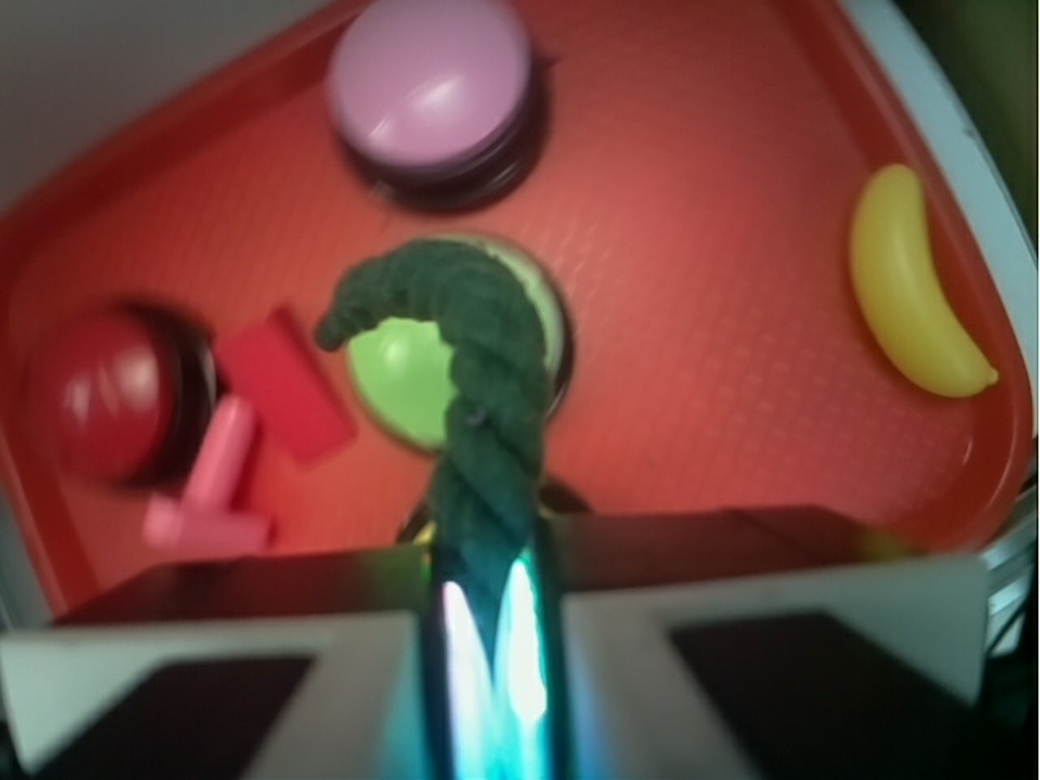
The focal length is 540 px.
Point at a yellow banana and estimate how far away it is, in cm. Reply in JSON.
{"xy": [915, 325], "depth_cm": 17.8}
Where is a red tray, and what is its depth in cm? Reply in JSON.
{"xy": [720, 134], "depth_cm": 20.4}
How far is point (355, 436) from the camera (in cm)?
21.8
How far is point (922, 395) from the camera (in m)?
0.197
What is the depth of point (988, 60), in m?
0.186
